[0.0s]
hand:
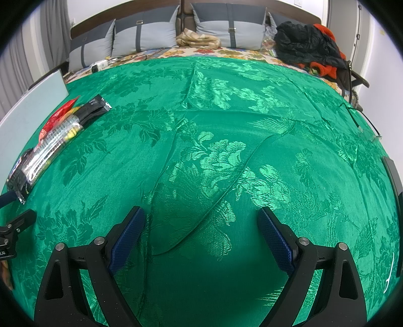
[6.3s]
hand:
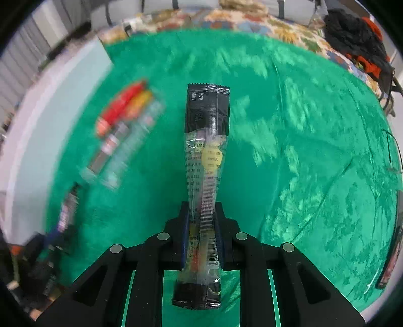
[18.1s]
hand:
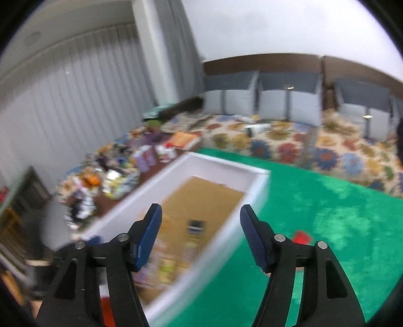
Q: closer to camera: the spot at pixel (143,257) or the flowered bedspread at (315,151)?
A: spot at pixel (143,257)
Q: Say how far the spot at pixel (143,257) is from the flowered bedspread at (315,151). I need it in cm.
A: 93.5
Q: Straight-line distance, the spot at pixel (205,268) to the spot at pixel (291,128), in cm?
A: 106.8
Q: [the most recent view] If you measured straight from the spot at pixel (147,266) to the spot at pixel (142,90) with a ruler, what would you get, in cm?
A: 322.3
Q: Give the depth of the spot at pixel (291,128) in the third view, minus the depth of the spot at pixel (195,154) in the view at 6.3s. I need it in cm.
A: 85.1
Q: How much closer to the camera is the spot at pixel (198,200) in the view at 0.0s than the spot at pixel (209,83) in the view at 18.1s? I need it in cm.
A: 136.6
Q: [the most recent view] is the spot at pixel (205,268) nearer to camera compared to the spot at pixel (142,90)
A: yes
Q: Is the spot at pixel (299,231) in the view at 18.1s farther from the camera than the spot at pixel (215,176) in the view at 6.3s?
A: yes
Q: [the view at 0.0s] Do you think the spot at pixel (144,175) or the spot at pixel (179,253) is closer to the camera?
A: spot at pixel (179,253)
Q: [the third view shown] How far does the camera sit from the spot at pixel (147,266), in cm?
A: 33.5
